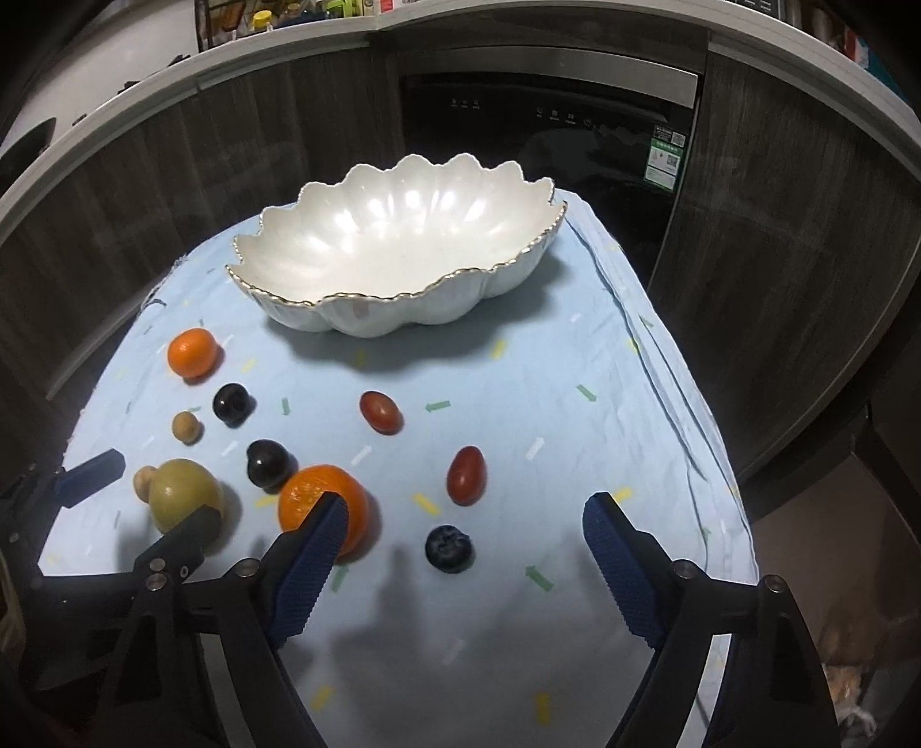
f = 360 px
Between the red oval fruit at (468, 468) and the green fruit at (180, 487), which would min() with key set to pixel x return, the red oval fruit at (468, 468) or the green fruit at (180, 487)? the green fruit
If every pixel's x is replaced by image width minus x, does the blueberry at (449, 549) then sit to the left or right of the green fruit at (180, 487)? left
